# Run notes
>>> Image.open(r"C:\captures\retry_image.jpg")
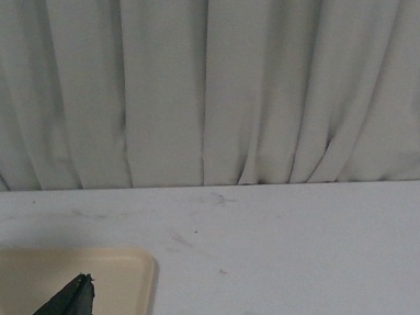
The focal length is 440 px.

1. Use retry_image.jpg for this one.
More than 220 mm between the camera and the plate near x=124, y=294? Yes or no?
yes
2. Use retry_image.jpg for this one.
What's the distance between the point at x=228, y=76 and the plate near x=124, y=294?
The point at x=228, y=76 and the plate near x=124, y=294 sit about 264 mm from each other.
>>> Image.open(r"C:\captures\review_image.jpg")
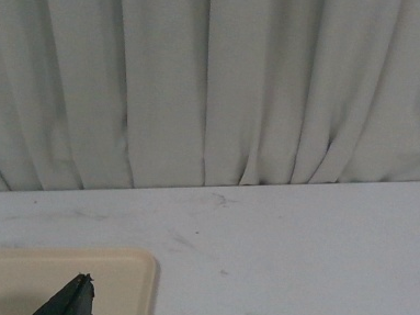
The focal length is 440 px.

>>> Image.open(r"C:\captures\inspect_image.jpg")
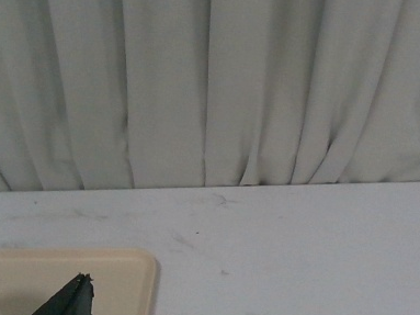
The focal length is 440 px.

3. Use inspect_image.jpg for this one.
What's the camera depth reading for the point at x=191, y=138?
The distance from the camera to the point at x=191, y=138 is 564 mm.
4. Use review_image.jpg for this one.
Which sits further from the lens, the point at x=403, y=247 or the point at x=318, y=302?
Of the point at x=318, y=302 and the point at x=403, y=247, the one sitting further away is the point at x=403, y=247.
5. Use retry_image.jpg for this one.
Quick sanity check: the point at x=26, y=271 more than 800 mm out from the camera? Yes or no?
no
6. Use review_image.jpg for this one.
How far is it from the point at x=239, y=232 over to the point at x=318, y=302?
The distance from the point at x=239, y=232 to the point at x=318, y=302 is 135 mm.
